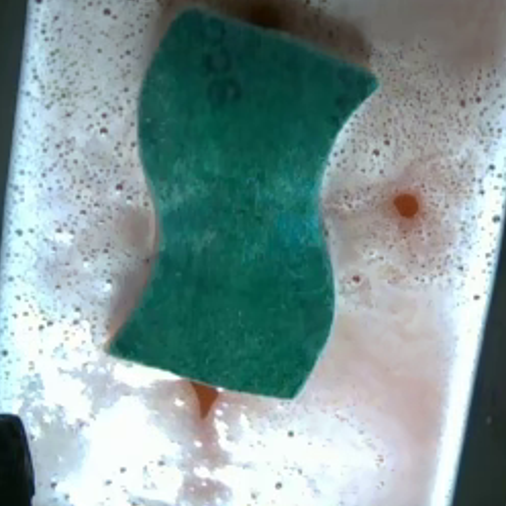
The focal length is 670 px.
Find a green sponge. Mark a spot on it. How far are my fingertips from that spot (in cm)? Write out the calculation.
Where the fingertips would meet: pixel (303, 454), depth ≈ 9.5 cm
Green sponge: pixel (249, 98), depth ≈ 20.7 cm
Forward = object depth − fingertip depth = 20.7 − 9.5 = 11.2 cm
Right of the fingertips ≈ -1.8 cm
Down from the fingertips ≈ -7.1 cm
Straight-line distance = √(forward² + right² + down²) = √(11.2² + (-1.8)² + (-7.1)²) = 13.4 cm
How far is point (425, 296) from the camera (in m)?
0.249
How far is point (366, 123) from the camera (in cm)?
23.6
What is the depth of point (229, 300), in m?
0.217
